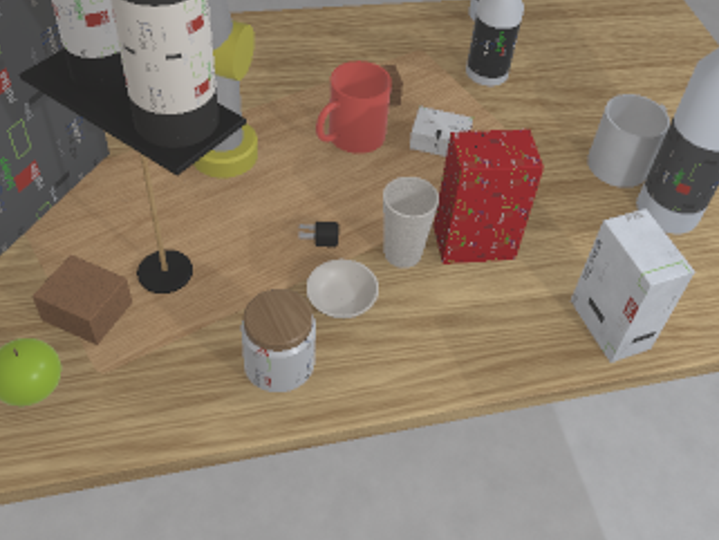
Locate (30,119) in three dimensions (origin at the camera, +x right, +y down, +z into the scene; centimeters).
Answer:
(-37.0, -17.1, 96.4)

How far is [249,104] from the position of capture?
121.1 centimetres

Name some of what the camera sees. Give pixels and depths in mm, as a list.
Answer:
- cup (408, 229): 972 mm
- jar (278, 339): 855 mm
- box (437, 131): 1150 mm

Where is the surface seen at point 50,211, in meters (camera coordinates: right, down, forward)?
(-0.382, -0.074, 1.066)

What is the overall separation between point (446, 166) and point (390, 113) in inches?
10.33

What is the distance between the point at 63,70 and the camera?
81.7 cm

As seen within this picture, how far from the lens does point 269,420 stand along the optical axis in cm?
90.7

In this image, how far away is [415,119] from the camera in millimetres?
1162

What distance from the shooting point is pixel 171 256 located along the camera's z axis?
3.356ft

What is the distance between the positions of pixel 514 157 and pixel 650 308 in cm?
22.3

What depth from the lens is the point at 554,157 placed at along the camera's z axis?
1.18 metres

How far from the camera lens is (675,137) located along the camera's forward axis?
1006 mm

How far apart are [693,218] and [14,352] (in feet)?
2.71

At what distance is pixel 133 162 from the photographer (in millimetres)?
1126
